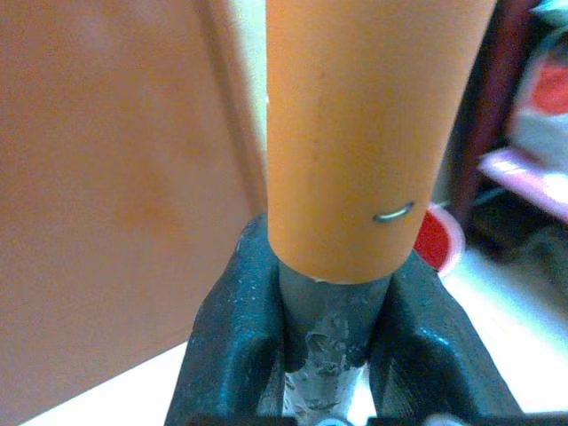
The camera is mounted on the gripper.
Of point <358, 336> and point <199, 72>, the camera is closer to point <358, 336>.
The camera's distance to point <403, 256> comes out to 6.1 centimeters.
Point <199, 72> and point <220, 299> sit about 54.9 centimeters from each other.
Comparing how far point <551, 280> and point <245, 29> are from the camera, the nearer is point <245, 29>.
Of point <222, 39> and point <220, 299>, the one with the larger depth is point <222, 39>.
